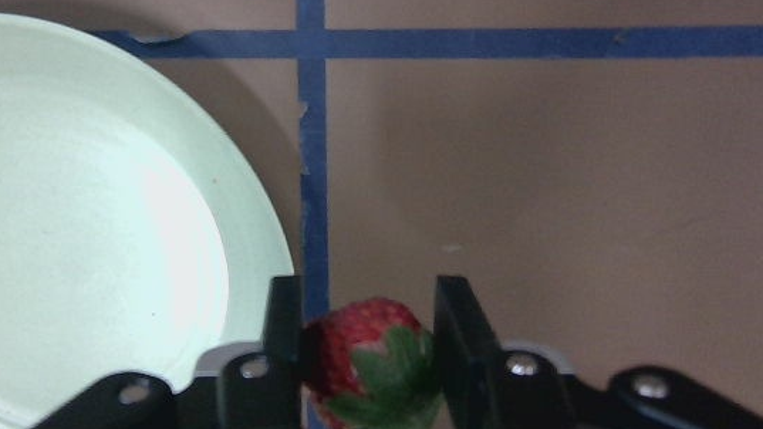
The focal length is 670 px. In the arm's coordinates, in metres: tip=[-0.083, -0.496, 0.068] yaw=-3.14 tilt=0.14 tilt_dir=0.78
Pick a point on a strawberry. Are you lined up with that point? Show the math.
Strawberry: at (365, 358)
Spot straight below the gripper: (370, 321)
Gap right in the picture ≈ 0.001 m
Gap up in the picture ≈ 0.005 m (as if seen from straight overhead; perspective puts the point's pixel below the landing spot)
Picture right, in the arm's axes = (cos(yaw), sin(yaw)) = (cos(-3.14), sin(-3.14)) = (-1.000, -0.002)
Picture up, in the arm's axes = (-sin(yaw), cos(yaw)) = (0.002, -1.000)
Move = gap right × picture right + gap up × picture up = 0.001 × (-1.000, -0.002) + 0.005 × (0.002, -1.000) = (-0.001, -0.005) m
Target = tip + move = (-0.083, -0.496) + (-0.001, -0.005) = (-0.084, -0.501) m
Length of the move = √((-0.001)² + (-0.005)²) = 0.005 m
Lined up (within 0.02 m)? 0.005 < 0.02, so yes
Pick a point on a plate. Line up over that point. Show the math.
Plate: at (66, 227)
Spot straight below the gripper: (370, 321)
Gap right in the picture ≈ -0.111 m
Gap up in the picture ≈ -0.008 m (as if seen from straight overhead; perspective puts the point's pixel above the landing spot)
Picture right, in the arm's axes = (cos(yaw), sin(yaw)) = (cos(-3.14), sin(-3.14)) = (-1.000, -0.002)
Picture up, in the arm's axes = (-sin(yaw), cos(yaw)) = (0.002, -1.000)
Move = gap right × picture right + gap up × picture up = -0.111 × (-1.000, -0.002) + (-0.008) × (0.002, -1.000) = (0.111, 0.008) m
Target = tip + move = (-0.083, -0.496) + (0.111, 0.008) = (0.028, -0.488) m
Length of the move = √(0.111² + 0.008²) = 0.111 m
Lined up before the move (within 0.02 m)? 0.111 ≥ 0.02, so no
